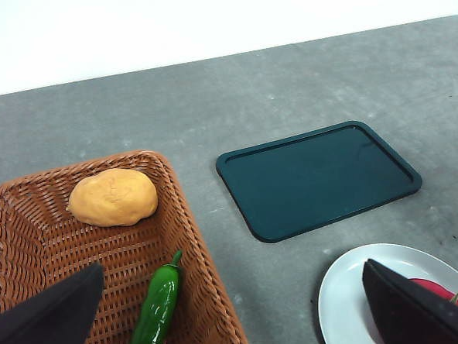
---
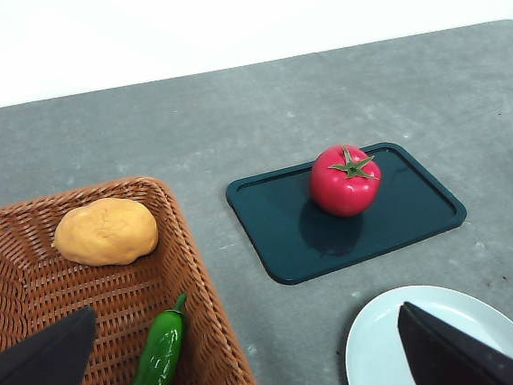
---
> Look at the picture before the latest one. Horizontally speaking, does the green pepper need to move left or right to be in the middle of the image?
Right
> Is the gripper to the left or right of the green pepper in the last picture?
Right
